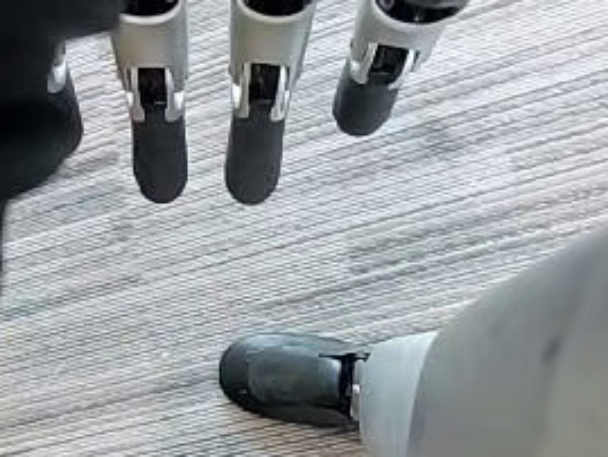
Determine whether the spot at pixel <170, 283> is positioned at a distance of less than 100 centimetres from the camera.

yes

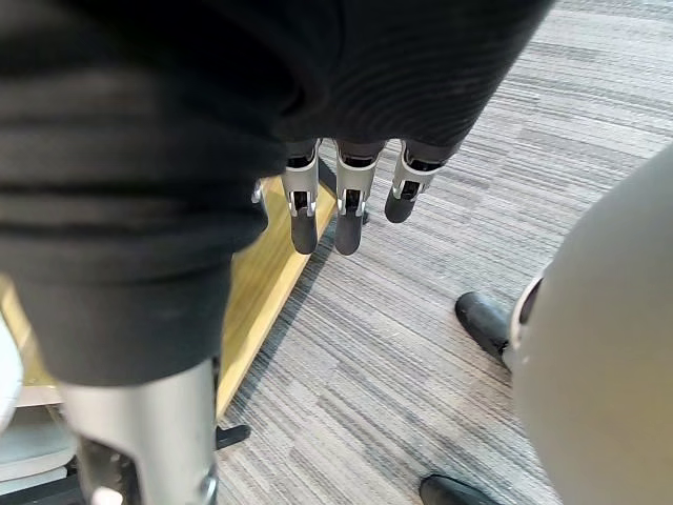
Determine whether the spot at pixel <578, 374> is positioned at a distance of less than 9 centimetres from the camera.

no

